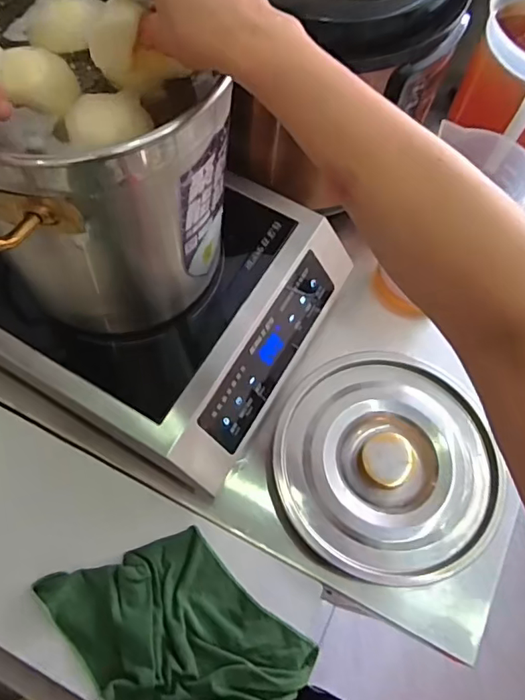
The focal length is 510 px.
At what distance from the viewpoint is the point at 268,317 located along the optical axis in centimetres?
58.6

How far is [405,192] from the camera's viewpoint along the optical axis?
271mm

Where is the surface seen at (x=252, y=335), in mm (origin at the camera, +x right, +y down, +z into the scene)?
(-12, -17, 572)

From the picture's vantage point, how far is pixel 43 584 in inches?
20.32

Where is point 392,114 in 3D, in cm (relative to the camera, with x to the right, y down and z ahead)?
(6.8, -12.4, 27.5)

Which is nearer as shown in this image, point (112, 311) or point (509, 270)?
point (509, 270)

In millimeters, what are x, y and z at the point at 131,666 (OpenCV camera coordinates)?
(-128, 308, 485)

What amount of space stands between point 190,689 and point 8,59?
0.583m

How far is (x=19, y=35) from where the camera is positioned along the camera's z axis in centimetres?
41.2

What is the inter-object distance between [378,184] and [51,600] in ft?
1.642

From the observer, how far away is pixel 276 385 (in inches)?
23.73

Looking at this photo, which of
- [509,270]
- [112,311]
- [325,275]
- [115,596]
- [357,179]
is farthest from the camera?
[325,275]

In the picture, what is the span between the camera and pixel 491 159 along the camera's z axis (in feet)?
2.092

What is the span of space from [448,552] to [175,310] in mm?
410

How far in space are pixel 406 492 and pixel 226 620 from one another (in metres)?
0.248

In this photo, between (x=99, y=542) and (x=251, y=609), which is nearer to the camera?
(x=251, y=609)

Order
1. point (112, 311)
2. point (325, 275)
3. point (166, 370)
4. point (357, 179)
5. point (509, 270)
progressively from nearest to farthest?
point (509, 270) < point (357, 179) < point (112, 311) < point (325, 275) < point (166, 370)

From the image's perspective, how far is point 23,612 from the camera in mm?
554

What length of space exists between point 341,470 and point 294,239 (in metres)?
0.280

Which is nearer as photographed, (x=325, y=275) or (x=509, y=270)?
(x=509, y=270)

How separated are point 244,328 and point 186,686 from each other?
14.49 inches

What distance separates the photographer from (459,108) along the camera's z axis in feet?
2.313

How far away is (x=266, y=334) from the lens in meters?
0.584
